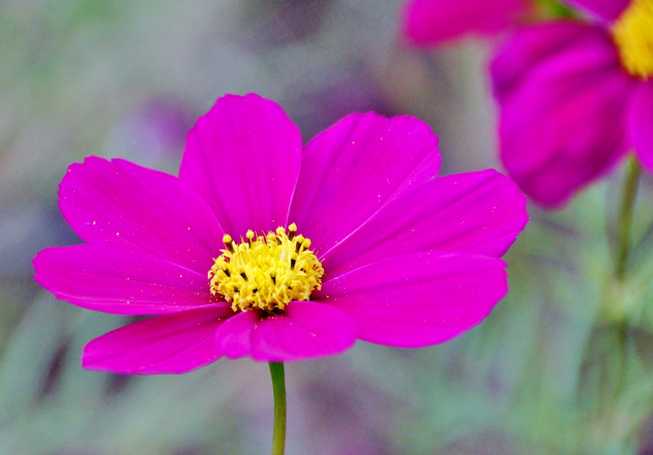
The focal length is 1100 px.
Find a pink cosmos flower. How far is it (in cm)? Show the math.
Pixel: (273, 270)
Opposite edges: (34, 262), (523, 223)
Size in pixels = sqrt((523 - 34)^2 + (262 - 223)^2) = 491 px
Actual size: about 7.0 cm
Distance from the camera = focal length * actual size / size in pixels = 1100 * 7.0 / 491 = 15.7 cm
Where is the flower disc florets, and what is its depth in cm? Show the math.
Pixel: (266, 271)
Opposite edges: (211, 278), (319, 262)
Size in pixels = sqrt((319 - 211)^2 + (278 - 262)^2) = 109 px
Actual size: about 1.6 cm
Distance from the camera = focal length * actual size / size in pixels = 1100 * 1.6 / 109 = 16.1 cm
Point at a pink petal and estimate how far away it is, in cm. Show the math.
Pixel: (438, 222)
Opposite edges: (326, 253), (524, 197)
Size in pixels = sqrt((524 - 326)^2 + (253 - 197)^2) = 206 px
Actual size: about 2.9 cm
Distance from the camera = focal length * actual size / size in pixels = 1100 * 2.9 / 206 = 15.5 cm
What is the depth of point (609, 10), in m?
0.200
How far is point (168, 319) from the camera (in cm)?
14.6
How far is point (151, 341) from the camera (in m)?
0.141
